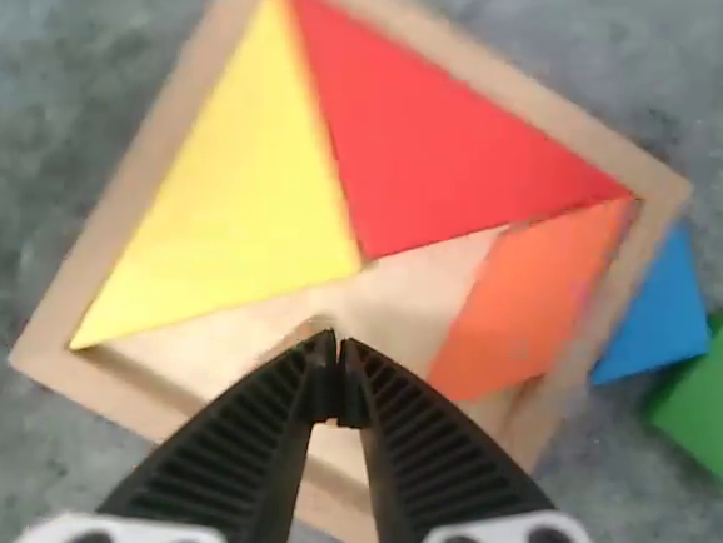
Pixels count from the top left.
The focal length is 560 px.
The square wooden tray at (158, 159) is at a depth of 5 in.
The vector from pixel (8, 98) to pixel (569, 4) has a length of 5 in.
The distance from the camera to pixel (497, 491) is 3 in.
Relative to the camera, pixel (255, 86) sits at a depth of 5 in.
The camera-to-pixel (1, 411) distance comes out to 6 in.
